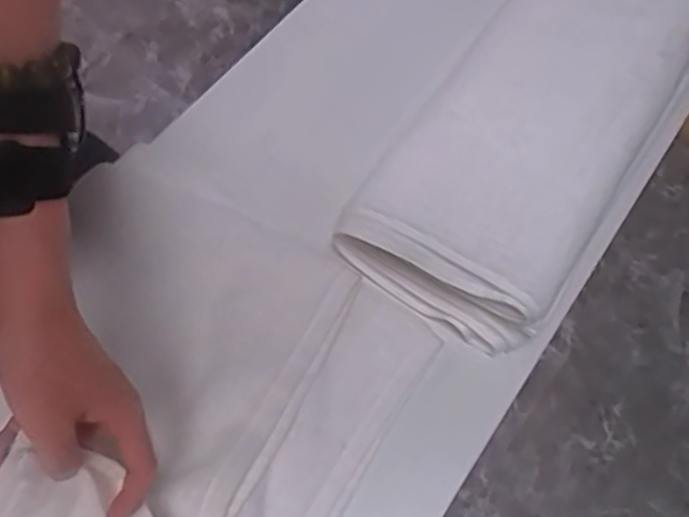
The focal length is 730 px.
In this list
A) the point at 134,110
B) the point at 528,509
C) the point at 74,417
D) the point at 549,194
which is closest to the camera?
the point at 74,417

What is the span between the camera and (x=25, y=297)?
387 millimetres

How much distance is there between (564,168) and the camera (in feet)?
1.95

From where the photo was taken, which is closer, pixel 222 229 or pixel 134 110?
pixel 222 229

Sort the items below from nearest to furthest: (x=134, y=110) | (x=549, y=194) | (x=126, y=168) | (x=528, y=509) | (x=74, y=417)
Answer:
(x=74, y=417) < (x=549, y=194) < (x=126, y=168) < (x=528, y=509) < (x=134, y=110)

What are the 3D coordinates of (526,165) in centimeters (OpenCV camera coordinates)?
(15.2, -7.7, 59.7)

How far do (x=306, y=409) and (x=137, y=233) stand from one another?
203mm

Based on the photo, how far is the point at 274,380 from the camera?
1.858 ft

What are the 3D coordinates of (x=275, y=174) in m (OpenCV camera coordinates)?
(-0.060, -0.074, 0.642)

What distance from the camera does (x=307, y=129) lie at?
65.2 cm

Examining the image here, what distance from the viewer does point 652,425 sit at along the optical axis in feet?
4.39

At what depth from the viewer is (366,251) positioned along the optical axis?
61.7 centimetres

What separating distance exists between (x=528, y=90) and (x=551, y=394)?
2.770 ft

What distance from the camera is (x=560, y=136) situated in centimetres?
60.6

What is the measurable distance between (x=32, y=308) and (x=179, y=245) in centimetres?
22.8

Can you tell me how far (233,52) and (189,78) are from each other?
0.12 metres

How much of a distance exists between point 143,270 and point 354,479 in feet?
0.78

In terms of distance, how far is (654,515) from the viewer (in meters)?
1.27

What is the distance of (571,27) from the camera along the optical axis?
2.239 feet

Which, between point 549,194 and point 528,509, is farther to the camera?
point 528,509

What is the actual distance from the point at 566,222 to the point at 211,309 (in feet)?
0.96

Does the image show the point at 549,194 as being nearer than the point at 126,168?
Yes

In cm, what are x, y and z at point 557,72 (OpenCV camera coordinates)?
(19.2, -16.8, 64.4)
